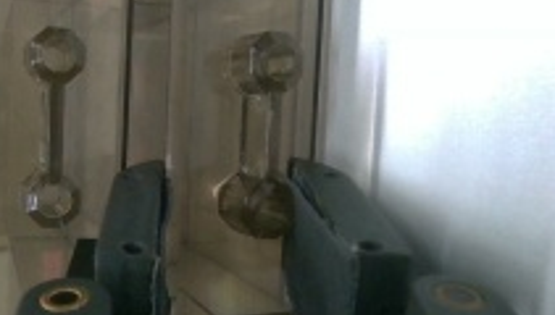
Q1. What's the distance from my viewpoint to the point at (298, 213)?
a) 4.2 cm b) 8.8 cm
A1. b

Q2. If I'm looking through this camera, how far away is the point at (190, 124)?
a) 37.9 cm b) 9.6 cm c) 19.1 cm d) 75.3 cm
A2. b

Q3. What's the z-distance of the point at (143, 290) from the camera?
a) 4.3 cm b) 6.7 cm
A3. b

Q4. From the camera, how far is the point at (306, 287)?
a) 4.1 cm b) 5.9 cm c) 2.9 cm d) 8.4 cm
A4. d

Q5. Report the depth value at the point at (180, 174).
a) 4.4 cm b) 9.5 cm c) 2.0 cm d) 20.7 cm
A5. b

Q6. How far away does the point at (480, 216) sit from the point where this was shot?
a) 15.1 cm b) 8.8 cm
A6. b

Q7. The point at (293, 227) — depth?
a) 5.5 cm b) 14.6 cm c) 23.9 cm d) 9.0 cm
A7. d

